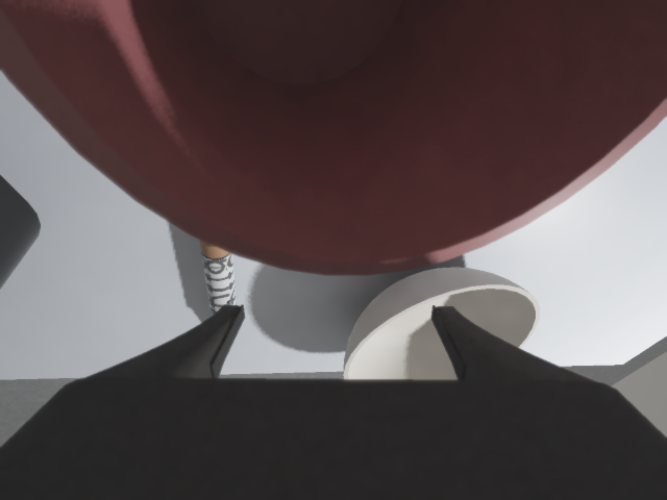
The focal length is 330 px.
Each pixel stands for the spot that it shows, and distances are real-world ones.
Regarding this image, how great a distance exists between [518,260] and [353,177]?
21.4 cm

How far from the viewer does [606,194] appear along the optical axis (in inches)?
8.35

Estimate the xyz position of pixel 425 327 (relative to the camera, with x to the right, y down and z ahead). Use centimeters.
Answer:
(7.5, 6.3, 26.5)

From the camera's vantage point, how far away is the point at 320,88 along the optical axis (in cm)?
12.3

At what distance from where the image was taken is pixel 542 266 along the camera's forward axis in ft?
0.823

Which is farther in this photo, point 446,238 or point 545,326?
point 545,326

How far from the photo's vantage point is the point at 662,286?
0.319 m

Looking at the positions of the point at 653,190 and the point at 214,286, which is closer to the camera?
the point at 214,286

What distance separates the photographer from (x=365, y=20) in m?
0.117

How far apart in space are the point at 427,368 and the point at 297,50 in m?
0.242

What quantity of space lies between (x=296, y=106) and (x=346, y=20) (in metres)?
0.040

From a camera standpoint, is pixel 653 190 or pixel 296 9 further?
pixel 653 190

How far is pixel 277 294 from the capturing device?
8.18 inches

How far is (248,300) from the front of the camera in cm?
20.6

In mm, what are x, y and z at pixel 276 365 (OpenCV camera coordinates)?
(-46, 93, 263)

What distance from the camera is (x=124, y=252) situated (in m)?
0.164

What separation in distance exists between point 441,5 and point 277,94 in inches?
2.19

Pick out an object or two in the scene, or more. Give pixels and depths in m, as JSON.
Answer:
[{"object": "bowl", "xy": [416, 331], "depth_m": 0.266}, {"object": "marker", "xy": [218, 276], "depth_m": 0.168}]
